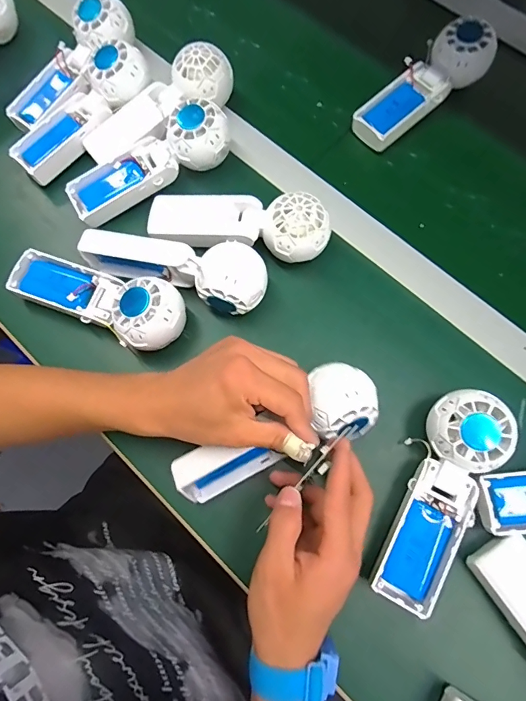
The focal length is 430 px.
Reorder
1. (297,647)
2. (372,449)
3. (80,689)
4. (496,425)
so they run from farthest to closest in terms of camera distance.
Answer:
(372,449)
(496,425)
(297,647)
(80,689)

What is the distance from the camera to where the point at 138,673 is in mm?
284

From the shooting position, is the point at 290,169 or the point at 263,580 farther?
the point at 290,169

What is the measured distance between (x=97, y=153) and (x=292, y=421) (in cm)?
37.1

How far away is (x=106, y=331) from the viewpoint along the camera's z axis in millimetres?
416

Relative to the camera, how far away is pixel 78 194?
435 millimetres

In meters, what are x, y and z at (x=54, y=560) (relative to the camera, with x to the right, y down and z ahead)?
(-0.153, 0.154, 0.313)

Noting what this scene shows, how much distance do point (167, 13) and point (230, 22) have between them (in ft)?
0.26

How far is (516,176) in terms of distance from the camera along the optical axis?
45.8 cm

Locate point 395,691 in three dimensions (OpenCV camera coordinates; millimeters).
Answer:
(106, 275, 347)

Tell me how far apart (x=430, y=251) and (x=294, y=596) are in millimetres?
349

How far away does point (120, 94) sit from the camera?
44.4 cm

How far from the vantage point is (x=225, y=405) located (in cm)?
28.9

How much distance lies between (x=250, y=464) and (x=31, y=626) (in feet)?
0.60

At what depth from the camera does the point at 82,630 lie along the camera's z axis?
279 millimetres

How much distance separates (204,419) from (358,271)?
0.22 m

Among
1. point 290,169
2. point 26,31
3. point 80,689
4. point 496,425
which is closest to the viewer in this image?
point 80,689

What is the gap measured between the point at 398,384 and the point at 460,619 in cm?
19.5

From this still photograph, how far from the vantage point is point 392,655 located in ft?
1.19

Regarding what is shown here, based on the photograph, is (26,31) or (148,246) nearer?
(148,246)

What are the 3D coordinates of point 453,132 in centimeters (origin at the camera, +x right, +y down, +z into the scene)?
(21.2, -24.4, 47.7)

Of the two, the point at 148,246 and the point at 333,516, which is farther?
the point at 148,246

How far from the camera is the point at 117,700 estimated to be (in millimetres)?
257
